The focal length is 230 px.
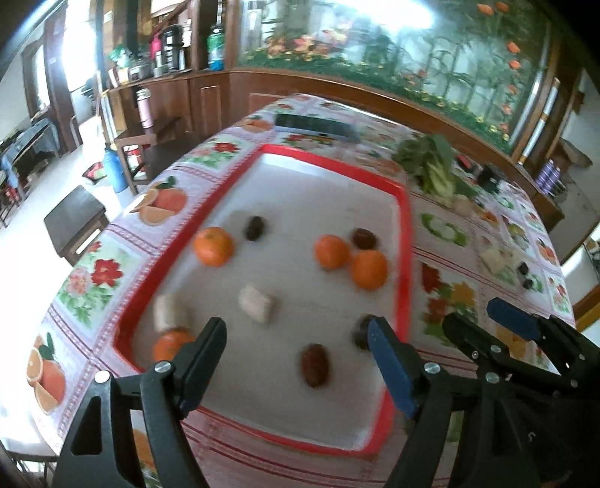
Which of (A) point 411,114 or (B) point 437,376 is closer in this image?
(B) point 437,376

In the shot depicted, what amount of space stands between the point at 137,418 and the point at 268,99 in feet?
4.61

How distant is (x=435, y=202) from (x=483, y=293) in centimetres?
16.5

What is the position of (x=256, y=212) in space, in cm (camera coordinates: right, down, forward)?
(-4.3, -5.0, 24.4)

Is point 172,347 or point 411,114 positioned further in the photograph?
point 411,114

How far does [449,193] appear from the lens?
11.41 inches

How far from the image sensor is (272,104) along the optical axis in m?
0.46

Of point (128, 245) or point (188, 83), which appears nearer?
point (128, 245)

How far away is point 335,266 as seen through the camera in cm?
20.0

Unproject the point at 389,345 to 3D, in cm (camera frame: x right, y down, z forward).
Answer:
(3.9, 3.6, 8.7)

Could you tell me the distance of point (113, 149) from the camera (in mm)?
1058

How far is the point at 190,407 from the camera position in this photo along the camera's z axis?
6.2 cm

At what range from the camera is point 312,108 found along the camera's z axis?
18.48 inches

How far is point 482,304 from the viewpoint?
212mm

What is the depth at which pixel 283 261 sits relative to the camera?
0.696 ft

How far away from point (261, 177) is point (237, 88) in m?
1.21

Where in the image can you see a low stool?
(75, 222)

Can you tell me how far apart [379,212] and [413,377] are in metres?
0.24

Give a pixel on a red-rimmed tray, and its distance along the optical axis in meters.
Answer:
[405, 233], 0.225 meters
